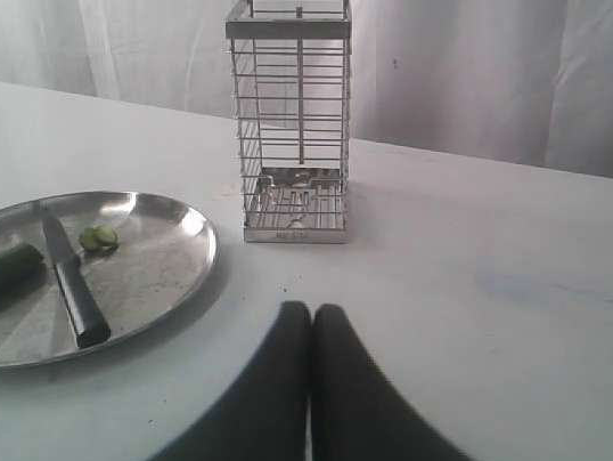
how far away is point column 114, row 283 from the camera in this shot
The camera is 47.5 centimeters from point column 114, row 283.
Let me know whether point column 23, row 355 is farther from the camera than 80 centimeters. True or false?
False
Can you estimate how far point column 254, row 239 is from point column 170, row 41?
My estimate is 62.6 centimeters.
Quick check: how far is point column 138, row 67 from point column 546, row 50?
I'd say 74.9 centimeters.
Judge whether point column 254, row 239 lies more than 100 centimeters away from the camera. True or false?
False
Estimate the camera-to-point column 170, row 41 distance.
Somewhere near 101.9 centimeters.
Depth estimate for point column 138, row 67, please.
About 108.6 centimeters.
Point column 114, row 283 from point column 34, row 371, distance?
Estimated: 9.5 centimeters.
